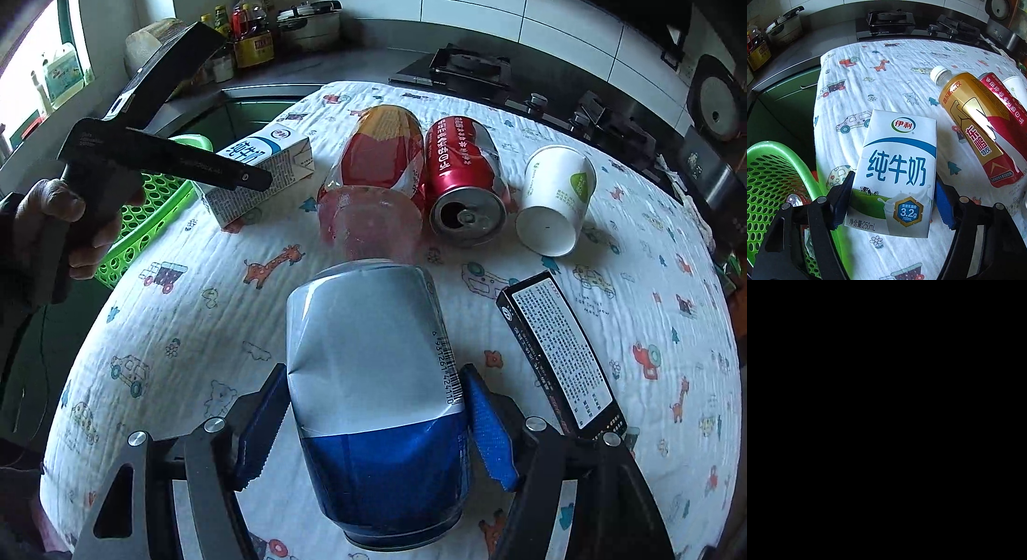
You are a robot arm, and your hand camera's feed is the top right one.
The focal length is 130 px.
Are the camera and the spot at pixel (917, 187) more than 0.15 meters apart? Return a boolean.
False
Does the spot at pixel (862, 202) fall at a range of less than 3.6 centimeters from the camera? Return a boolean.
False
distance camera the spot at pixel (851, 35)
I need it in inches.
~14.2 inches.
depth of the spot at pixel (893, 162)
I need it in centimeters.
~10.2 centimeters.
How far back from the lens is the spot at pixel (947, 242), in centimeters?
~10.2 centimeters.
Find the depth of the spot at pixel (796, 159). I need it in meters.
~0.132 meters.
